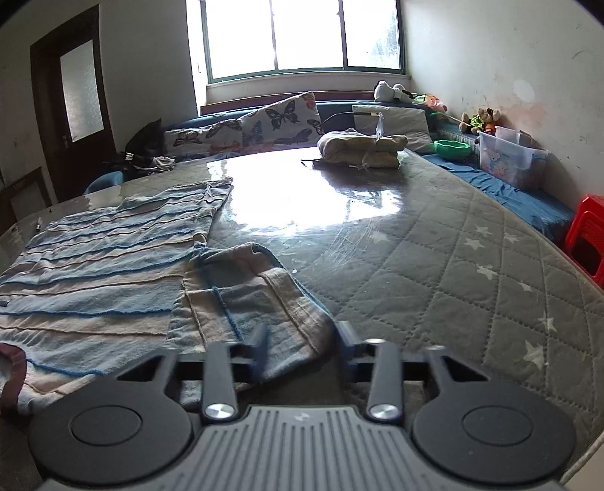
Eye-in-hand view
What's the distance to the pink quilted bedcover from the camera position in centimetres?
No pink quilted bedcover visible.
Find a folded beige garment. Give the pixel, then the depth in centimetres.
(362, 148), 45.3 cm
